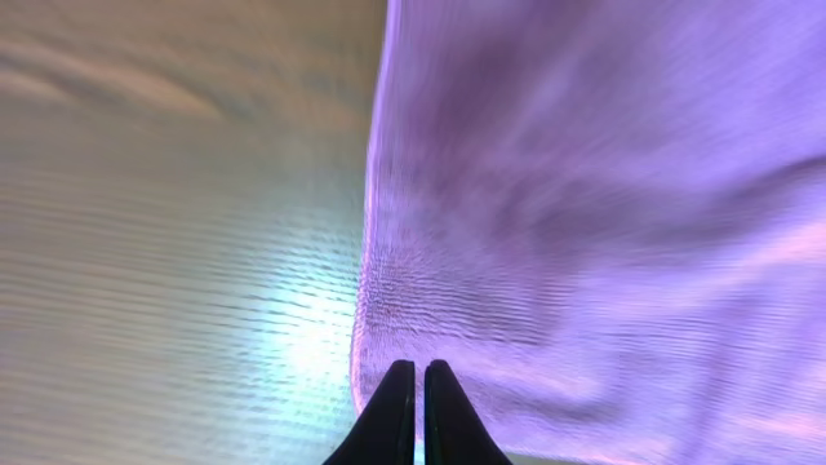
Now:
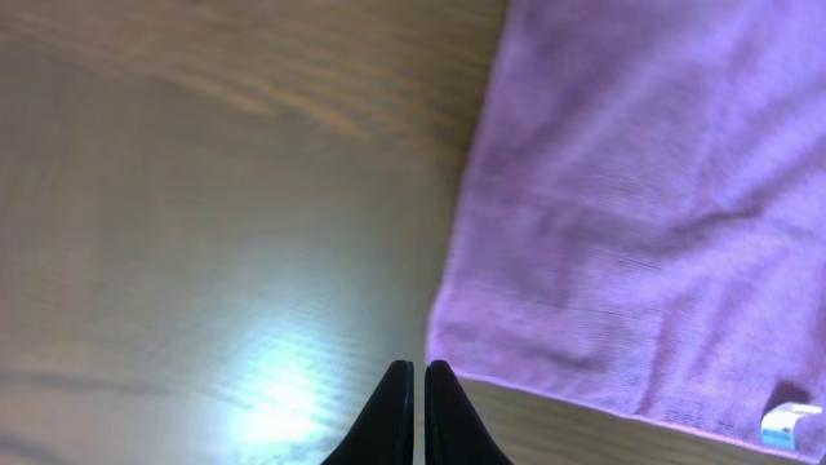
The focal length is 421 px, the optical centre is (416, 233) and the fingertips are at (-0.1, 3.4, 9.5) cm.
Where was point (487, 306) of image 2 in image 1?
[430, 349]
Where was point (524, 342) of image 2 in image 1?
[496, 390]
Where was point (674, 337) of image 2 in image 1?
[730, 361]
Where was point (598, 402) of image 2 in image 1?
[615, 457]
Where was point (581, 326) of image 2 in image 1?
[578, 362]
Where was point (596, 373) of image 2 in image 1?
[609, 423]
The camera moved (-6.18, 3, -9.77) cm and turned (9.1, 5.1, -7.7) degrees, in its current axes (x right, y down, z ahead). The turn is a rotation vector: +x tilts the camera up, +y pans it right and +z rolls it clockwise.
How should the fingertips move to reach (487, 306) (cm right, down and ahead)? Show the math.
In image 1: (430, 349)
Lens distortion: small
Without the rotation = (430, 349) rotated by (-9.1, -5.1, 7.7) degrees = (371, 423)
Shift in y = 423 − 306 = 117 px
Pixels from centre = 423 − 233 = 190 px
Depth = (focal length × move down − pixels from centre × move ahead) ÷ shift = (421 × 3 − 190 × (-9.77)) ÷ 117 = (1263 − (-1856.3)) ÷ 117 = 3119.3 ÷ 117 = 26.7 cm
Right of the camera = (x − centre x) × depth ÷ focal length = (487 − 416) × 26.7 ÷ 421 = 4.5 cm
Down from the camera = (y − centre y) × depth ÷ focal length = (306 − 233) × 26.7 ÷ 421 = 4.6 cm
Offset = (right, down, depth) − fingertips = (4.5, 4.6, 26.7) − (-0.1, 3.4, 9.5) = (4.6, 1.2, 17.2) cm
Is that point where the fingertips would close? no
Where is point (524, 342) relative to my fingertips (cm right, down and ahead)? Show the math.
In image 1: (496, 390)
Lens distortion: small
Without the rotation = (496, 390) rotated by (-9.1, -5.1, 7.7) degrees = (435, 477)
Shift in y = 477 − 342 = 135 px
Pixels from centre = 477 − 233 = 244 px
Depth = (focal length × move down − pixels from centre × move ahead) ÷ shift = (421 × 3 − 244 × (-9.77)) ÷ 135 = (1263 − (-2383.88)) ÷ 135 = 3646.88 ÷ 135 = 27.0 cm
Right of the camera = (x − centre x) × depth ÷ focal length = (524 − 416) × 27.0 ÷ 421 = 6.9 cm
Down from the camera = (y − centre y) × depth ÷ focal length = (342 − 233) × 27.0 ÷ 421 = 7.0 cm
Offset = (right, down, depth) − fingertips = (6.9, 7.0, 27.0) − (-0.1, 3.4, 9.5) = (7.0, 3.6, 17.5) cm
Is that point where the fingertips would close? no
